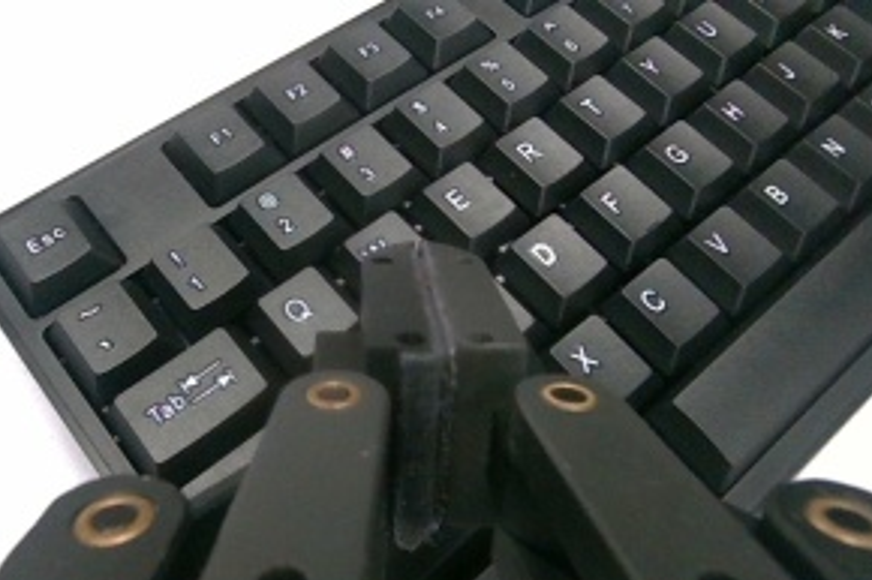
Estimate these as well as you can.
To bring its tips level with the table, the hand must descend 2 cm.
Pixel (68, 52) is 0 cm above the table.
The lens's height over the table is 12 cm.
